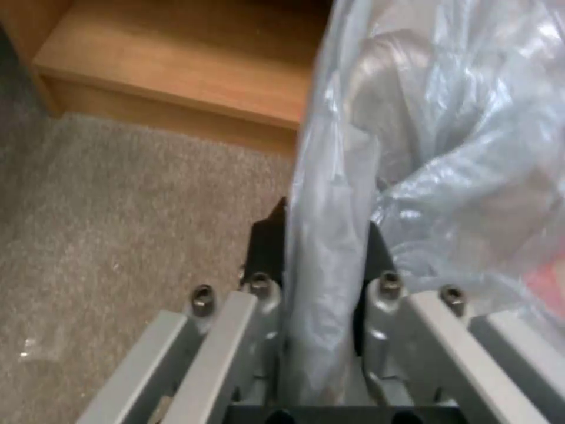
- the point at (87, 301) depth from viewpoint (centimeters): 32
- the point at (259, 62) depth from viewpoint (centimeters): 40
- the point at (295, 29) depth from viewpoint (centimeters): 44
